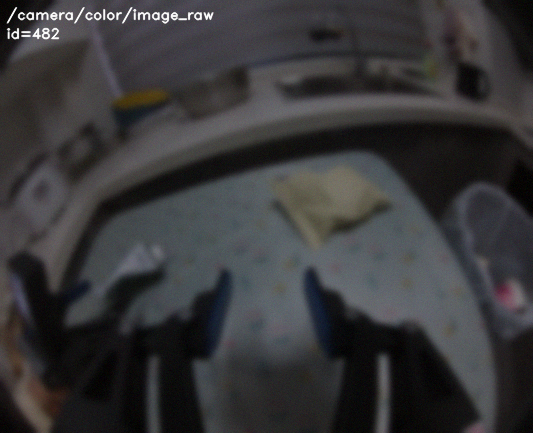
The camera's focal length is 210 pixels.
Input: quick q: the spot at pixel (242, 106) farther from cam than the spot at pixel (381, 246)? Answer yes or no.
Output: yes
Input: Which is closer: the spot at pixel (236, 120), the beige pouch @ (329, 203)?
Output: the beige pouch @ (329, 203)
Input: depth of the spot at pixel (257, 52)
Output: 26.8 in
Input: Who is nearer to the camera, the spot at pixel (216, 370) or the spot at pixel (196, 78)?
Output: the spot at pixel (216, 370)
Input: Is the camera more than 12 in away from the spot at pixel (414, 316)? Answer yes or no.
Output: no
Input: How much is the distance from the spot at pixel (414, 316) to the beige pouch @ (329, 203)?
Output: 6.0 in
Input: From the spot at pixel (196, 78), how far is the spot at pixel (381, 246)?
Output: 38.6 in
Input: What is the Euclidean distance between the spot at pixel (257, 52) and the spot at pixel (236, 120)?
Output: 23.4 in
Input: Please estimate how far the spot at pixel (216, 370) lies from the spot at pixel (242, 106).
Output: 22.7 in
